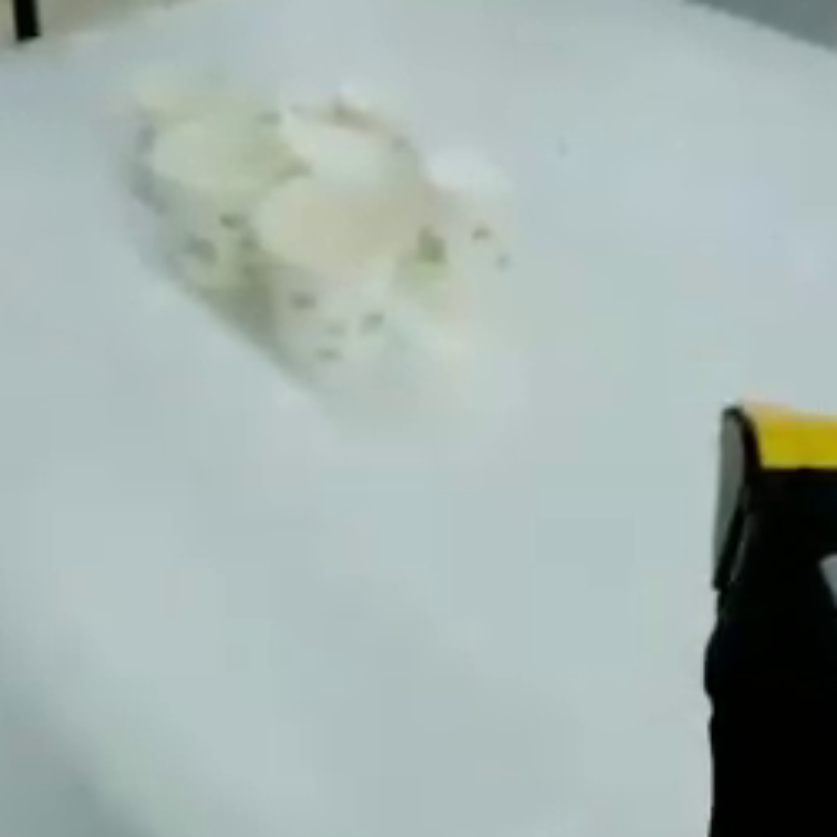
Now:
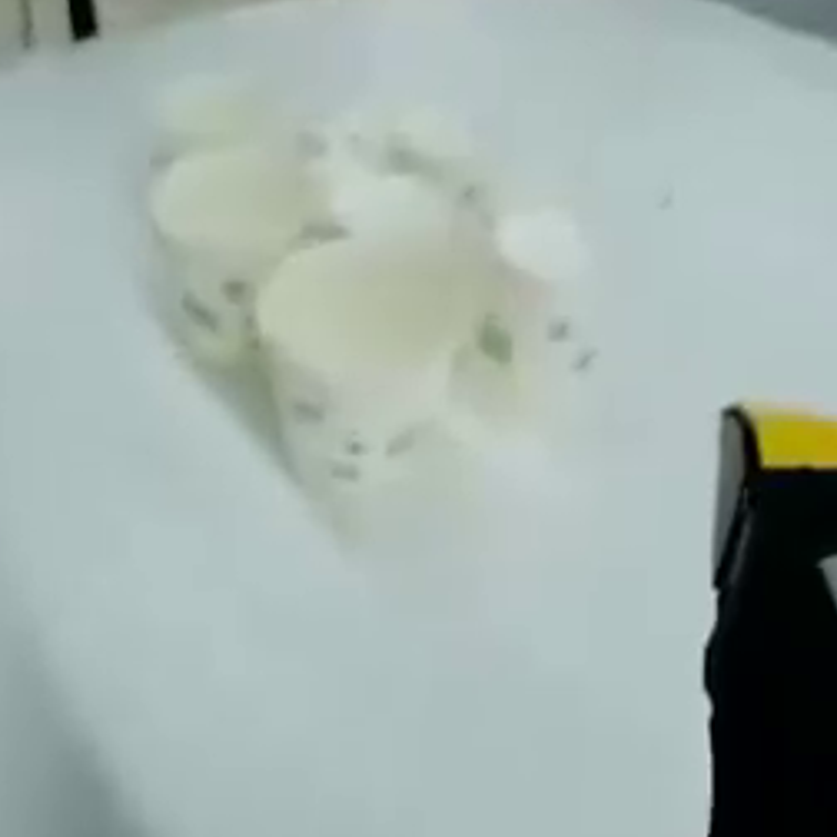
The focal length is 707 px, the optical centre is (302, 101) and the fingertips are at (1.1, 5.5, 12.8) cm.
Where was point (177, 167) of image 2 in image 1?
[162, 138]
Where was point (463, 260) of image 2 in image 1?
[400, 188]
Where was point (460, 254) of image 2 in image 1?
[397, 184]
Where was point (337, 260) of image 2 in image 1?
[307, 189]
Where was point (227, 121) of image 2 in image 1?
[190, 100]
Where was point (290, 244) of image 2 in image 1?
[269, 183]
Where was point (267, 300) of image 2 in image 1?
[262, 217]
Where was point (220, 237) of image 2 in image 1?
[212, 184]
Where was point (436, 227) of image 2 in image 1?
[377, 165]
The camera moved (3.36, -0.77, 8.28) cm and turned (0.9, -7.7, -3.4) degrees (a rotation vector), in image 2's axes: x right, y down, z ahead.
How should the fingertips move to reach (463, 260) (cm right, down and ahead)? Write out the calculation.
Same point in image 1: (400, 188)
Lens distortion: too large to triangulate
Depth by eye ≈ 26.6 cm
Right of the camera ≈ 6.3 cm
Down from the camera ≈ 6.2 cm
From the fingertips = (right, down, depth) - fingertips = (6.3, 6.2, 26.6) - (1.1, 5.5, 12.8) = (5.2, 0.7, 13.8) cm
Is that point where the fingertips would close? no
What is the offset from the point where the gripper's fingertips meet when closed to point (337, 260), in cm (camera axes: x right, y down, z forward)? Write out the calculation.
Same point in image 1: (307, 189)
Lens distortion: small
Without the rotation = (307, 189) rotated by (-0.9, 7.7, 3.4) degrees = (397, 204)
Shift in x = 397 - 337 = 60 px
Pixels from centre = 397 - 302 = 95 px
Depth = (focal length · move right - pixels from centre · move ahead) / shift = (707 · 3.36 - 95 · 8.28) / 60 = (2375.52 - 786.6) / 60 = 1588.92 / 60 = 26.5 cm
Right of the camera = (x - centre x) · depth / focal length = (337 - 302) · 26.5 / 707 = 1.3 cm
Down from the camera = (y - centre y) · depth / focal length = (260 - 101) · 26.5 / 707 = 6.0 cm
From the fingertips = (right, down, depth) - fingertips = (1.3, 6.0, 26.5) - (1.1, 5.5, 12.8) = (0.2, 0.5, 13.7) cm
Is that point where the fingertips would close? no
